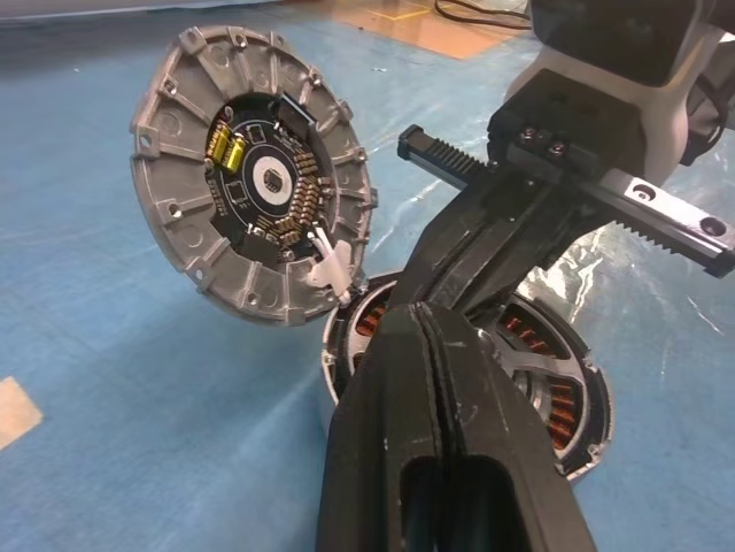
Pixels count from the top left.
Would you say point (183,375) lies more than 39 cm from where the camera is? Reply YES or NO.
NO

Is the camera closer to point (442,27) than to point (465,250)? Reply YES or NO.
NO

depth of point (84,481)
13.2 cm

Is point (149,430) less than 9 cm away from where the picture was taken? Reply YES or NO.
NO

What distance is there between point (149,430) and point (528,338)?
13.3 cm

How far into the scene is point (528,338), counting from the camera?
16.2 cm

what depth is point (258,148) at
13.8 cm

